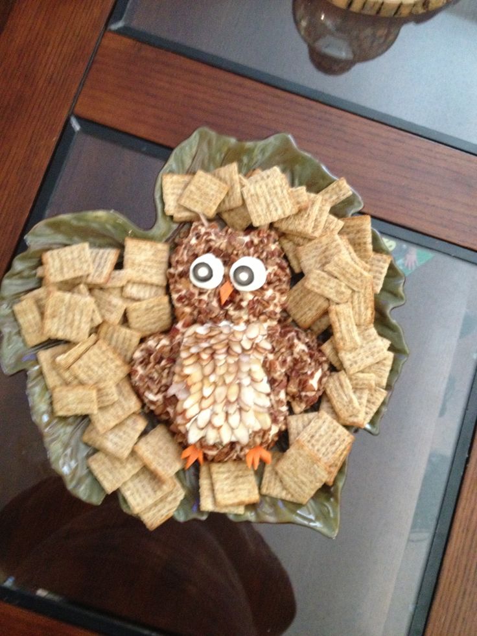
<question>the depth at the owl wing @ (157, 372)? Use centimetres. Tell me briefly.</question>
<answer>The owl wing @ (157, 372) sits 84.8 cm from the camera.</answer>
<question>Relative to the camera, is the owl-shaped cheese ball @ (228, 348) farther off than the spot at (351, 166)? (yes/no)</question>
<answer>no</answer>
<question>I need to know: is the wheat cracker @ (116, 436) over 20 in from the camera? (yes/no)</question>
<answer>yes</answer>
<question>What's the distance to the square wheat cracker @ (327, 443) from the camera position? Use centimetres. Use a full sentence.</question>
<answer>In camera coordinates, the square wheat cracker @ (327, 443) has a depth of 83.9 cm.</answer>
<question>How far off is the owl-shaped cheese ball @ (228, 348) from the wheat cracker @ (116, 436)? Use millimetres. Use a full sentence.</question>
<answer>The direct distance between the wheat cracker @ (116, 436) and the owl-shaped cheese ball @ (228, 348) works out to 131 mm.</answer>
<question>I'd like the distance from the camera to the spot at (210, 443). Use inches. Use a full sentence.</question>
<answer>Along the camera's viewing axis, the spot at (210, 443) is 32.8 in out.</answer>
